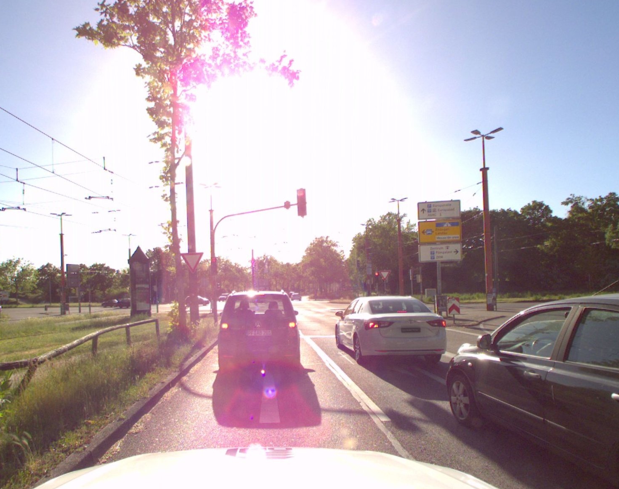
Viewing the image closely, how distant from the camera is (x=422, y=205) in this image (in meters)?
23.7

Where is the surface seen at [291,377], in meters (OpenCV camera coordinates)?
(-0.36, 2.41, 7.28)

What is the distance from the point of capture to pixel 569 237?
68.3 metres

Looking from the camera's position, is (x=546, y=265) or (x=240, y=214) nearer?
(x=240, y=214)

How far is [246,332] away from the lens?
750 centimetres

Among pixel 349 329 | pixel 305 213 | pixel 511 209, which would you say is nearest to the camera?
pixel 349 329

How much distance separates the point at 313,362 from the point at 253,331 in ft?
5.95

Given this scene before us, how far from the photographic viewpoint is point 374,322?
852cm

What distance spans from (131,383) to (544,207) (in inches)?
3103

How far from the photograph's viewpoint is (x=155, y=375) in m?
6.50

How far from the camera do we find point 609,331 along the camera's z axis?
3.43 metres

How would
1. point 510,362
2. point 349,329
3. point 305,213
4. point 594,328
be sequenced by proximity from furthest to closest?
point 305,213 → point 349,329 → point 510,362 → point 594,328

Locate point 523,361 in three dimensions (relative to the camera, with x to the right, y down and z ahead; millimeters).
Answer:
(1926, 1076, 3973)

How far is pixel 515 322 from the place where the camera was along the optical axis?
435 centimetres

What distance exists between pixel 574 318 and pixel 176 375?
576cm

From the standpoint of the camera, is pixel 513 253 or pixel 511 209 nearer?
pixel 513 253

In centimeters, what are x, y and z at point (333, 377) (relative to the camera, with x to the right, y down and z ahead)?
(38, 237, 728)

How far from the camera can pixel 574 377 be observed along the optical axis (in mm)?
3212

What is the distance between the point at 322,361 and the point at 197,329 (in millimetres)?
6307

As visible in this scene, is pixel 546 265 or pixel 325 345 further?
pixel 546 265

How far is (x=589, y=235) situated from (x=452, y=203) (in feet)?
183

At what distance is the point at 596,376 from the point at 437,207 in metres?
21.3

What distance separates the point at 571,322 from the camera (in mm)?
3538
